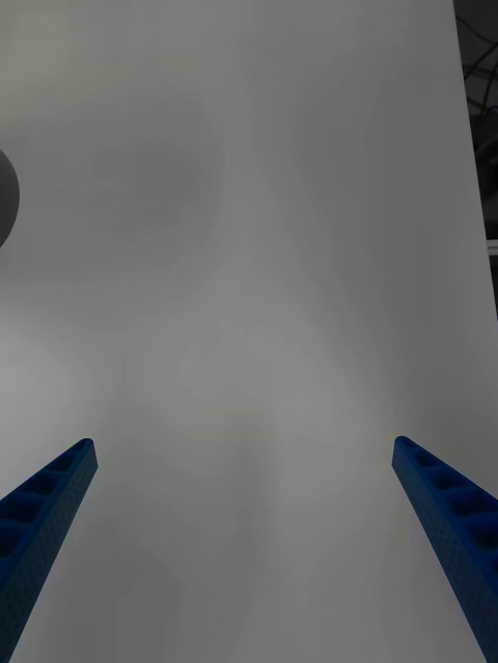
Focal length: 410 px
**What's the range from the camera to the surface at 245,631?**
30.3cm

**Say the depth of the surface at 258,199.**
36.6cm

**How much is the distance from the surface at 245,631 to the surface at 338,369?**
21.2cm

